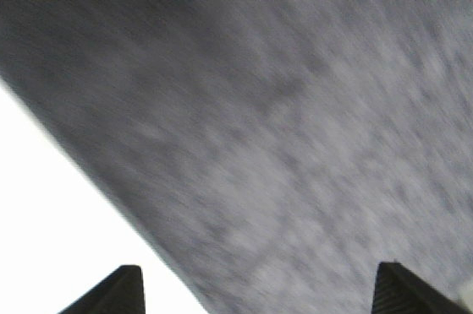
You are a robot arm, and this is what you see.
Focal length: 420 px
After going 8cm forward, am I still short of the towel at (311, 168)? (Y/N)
Y
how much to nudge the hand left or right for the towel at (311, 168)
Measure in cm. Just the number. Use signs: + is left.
-3.6
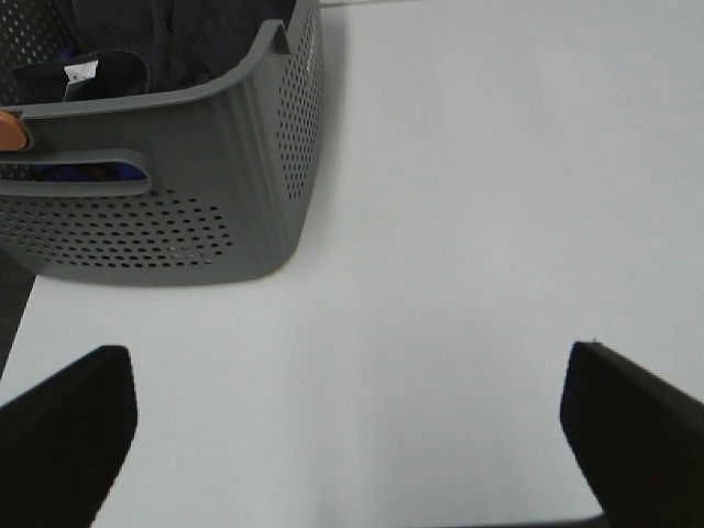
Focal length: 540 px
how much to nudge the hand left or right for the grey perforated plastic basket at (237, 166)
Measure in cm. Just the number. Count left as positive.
+6.5
